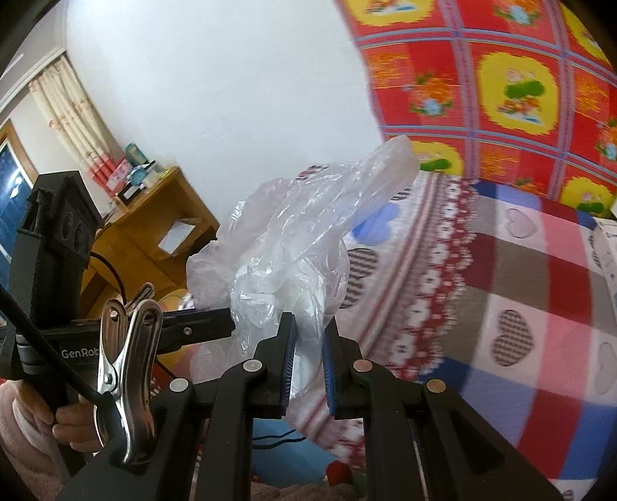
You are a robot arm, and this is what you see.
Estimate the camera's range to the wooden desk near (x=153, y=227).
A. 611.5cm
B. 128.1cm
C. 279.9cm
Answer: B
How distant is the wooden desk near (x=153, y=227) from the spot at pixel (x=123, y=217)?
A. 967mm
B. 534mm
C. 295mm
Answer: C
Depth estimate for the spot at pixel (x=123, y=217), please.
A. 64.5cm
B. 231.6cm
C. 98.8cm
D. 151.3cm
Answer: C
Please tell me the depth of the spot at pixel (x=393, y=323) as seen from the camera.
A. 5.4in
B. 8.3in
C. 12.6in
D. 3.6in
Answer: B
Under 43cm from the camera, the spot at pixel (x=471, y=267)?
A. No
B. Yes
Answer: B
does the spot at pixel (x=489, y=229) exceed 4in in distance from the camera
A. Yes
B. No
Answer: A
